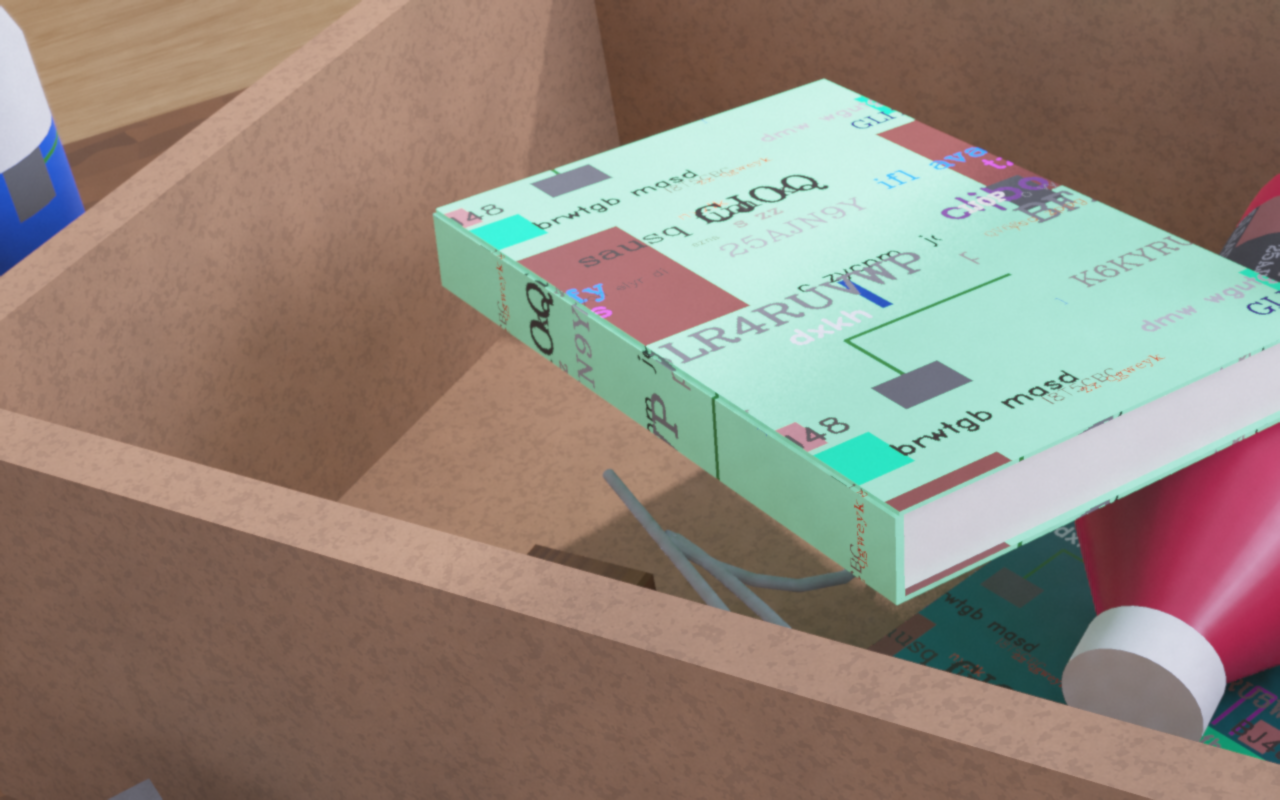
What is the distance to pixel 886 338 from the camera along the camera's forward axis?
1.507ft

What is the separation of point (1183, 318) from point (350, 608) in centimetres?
18.1

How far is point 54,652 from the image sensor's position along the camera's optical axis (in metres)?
0.494

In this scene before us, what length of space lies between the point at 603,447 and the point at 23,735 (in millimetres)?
181

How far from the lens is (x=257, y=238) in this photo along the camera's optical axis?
572 millimetres

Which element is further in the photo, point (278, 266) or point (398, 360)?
point (398, 360)

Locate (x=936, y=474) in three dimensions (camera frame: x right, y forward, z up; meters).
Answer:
(0.055, 0.413, -0.014)

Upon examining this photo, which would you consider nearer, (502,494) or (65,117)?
(502,494)

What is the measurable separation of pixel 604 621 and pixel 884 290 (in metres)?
0.125

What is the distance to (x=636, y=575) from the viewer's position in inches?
20.71

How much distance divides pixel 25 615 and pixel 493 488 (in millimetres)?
160

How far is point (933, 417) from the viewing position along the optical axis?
43.1cm

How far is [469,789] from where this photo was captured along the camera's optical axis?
436mm

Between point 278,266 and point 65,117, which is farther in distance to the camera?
point 65,117

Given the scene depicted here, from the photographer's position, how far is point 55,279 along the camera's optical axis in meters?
0.514

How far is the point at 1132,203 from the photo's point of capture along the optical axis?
626 mm

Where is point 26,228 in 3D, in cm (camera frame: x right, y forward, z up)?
(-16.1, 58.3, 4.5)

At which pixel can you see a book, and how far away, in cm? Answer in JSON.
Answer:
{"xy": [875, 326], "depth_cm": 46.4}
